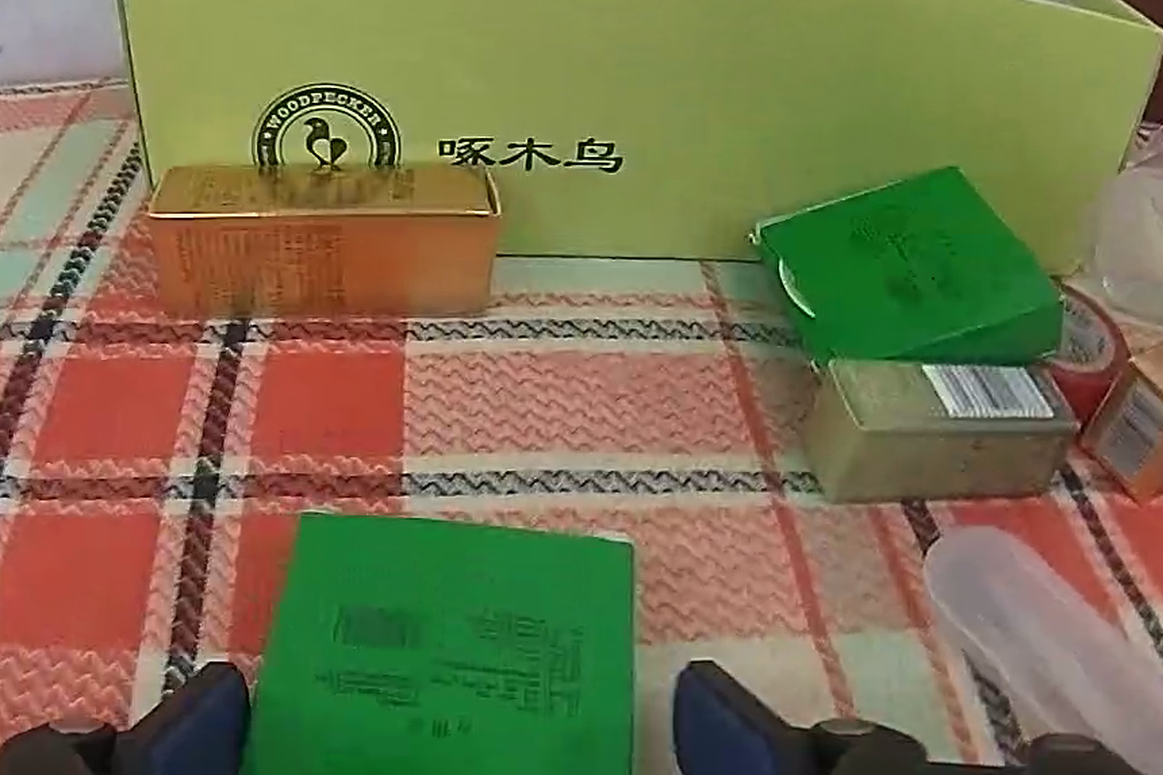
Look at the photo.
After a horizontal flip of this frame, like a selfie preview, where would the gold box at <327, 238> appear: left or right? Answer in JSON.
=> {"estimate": "right"}
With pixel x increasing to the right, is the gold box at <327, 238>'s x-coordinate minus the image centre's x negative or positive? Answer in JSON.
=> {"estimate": "negative"}
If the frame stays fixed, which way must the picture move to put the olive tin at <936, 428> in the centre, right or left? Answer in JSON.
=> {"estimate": "left"}
